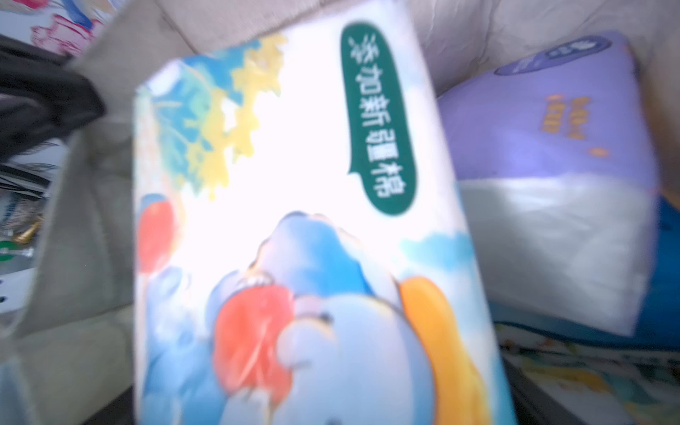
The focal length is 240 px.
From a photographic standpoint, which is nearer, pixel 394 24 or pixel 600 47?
pixel 394 24

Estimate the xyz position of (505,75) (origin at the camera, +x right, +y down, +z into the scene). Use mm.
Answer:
(78, -54, 107)

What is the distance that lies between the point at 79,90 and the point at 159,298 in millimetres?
78

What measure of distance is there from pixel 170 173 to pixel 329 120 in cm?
4.2

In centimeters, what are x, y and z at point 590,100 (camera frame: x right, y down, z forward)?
(8.3, -3.1, 7.6)

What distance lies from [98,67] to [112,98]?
0.010 meters

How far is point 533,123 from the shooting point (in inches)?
3.20

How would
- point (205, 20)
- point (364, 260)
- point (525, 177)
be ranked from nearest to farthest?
1. point (364, 260)
2. point (525, 177)
3. point (205, 20)

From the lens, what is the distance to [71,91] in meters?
0.080

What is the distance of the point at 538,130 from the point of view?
0.079 metres

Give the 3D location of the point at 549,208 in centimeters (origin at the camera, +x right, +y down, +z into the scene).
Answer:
(6.5, 0.1, 7.0)

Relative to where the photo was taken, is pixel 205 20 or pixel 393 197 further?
pixel 205 20

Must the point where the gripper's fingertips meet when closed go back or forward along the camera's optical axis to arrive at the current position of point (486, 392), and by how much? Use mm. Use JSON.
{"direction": "back", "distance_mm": 49}

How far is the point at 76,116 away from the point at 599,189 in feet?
0.538

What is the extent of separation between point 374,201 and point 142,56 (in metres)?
0.107

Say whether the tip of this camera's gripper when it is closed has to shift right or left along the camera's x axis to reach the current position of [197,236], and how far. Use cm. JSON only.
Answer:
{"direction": "left", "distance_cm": 3.3}

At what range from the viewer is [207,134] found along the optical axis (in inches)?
2.40

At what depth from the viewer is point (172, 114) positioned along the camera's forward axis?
6.2 cm

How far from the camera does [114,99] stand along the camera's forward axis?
9.2cm

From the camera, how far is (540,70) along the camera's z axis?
96 mm

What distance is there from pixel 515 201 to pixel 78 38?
56.3cm

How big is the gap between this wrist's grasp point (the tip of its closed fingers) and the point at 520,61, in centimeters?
14.2

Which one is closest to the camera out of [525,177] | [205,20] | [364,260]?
[364,260]

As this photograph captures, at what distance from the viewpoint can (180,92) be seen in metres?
0.063

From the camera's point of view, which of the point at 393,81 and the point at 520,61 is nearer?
the point at 393,81

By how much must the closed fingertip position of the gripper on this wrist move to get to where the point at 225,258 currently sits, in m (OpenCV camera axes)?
(-0.025, -0.039, -0.040)

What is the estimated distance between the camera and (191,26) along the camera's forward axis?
10.2cm
